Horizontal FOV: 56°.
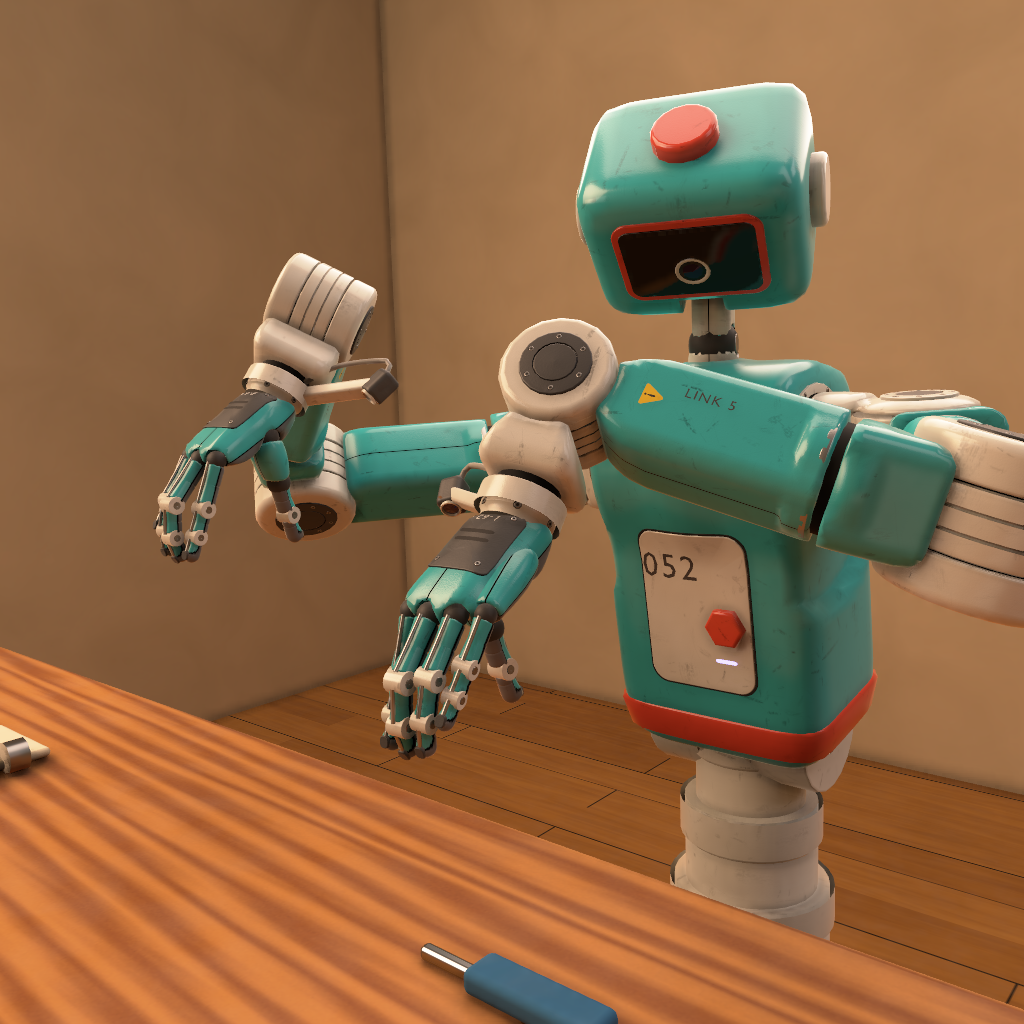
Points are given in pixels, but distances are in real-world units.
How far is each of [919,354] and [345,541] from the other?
201.1cm

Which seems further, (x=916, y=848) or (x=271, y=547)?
(x=271, y=547)

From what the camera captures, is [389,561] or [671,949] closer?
[671,949]

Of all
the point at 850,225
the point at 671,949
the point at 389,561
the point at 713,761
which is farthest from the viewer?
the point at 389,561

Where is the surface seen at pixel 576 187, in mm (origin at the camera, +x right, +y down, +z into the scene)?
(201, -1012, 3022)

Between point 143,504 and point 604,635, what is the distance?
1491mm

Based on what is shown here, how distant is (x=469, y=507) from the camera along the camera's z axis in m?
0.506

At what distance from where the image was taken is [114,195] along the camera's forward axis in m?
2.776

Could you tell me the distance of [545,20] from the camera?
302.1 centimetres

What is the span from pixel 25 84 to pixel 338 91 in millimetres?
1094

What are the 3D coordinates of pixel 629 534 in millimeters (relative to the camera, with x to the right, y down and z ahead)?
(91, 17, 752)

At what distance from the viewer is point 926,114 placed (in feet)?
7.682

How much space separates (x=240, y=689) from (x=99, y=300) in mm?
1297

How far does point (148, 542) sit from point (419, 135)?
1.694m

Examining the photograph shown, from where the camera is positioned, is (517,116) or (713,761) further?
(517,116)

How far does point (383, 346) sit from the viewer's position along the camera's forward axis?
3.586 meters

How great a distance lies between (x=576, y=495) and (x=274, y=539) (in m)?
2.924

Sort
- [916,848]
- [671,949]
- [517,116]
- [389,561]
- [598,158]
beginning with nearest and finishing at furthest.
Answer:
[671,949], [598,158], [916,848], [517,116], [389,561]

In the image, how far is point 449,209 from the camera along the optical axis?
11.073 ft

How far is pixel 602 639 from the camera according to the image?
124.76 inches

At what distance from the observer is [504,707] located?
316.0cm

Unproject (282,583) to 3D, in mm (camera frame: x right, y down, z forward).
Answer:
(-782, 244, 3302)

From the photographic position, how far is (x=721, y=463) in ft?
1.403
